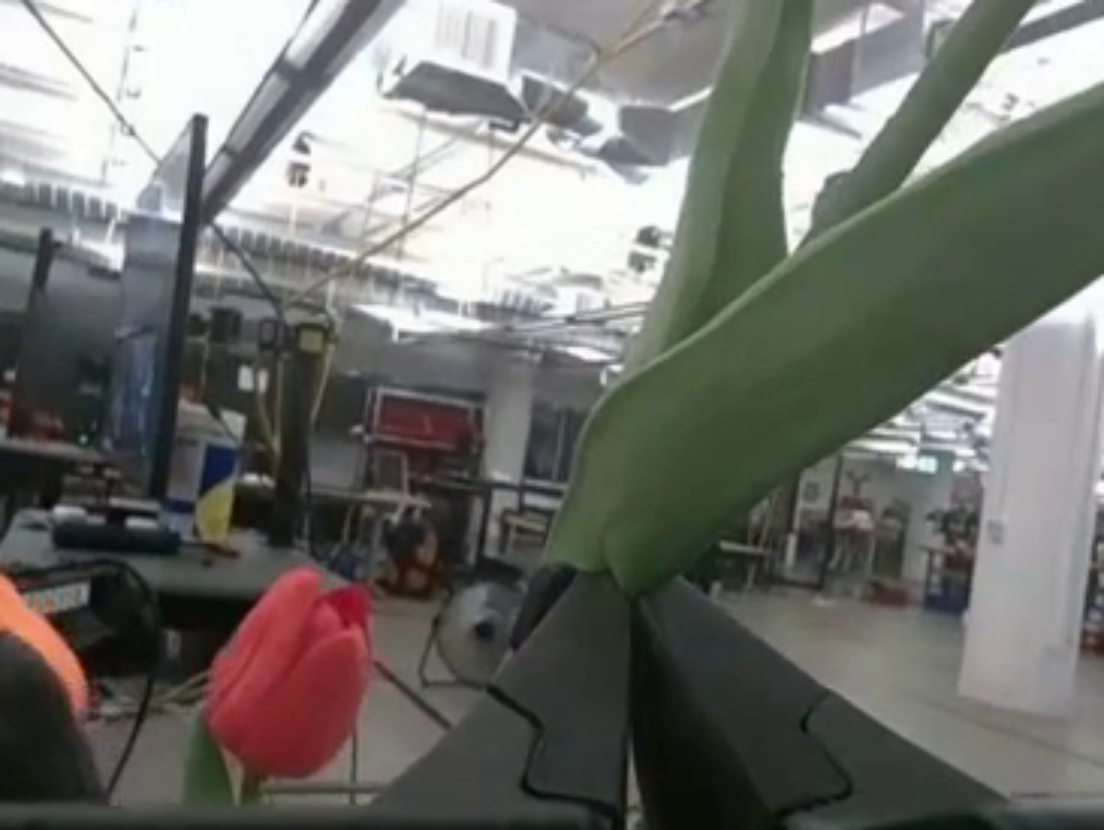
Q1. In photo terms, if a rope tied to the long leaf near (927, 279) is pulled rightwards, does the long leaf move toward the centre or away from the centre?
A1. away from the centre

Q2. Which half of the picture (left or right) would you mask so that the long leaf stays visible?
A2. left

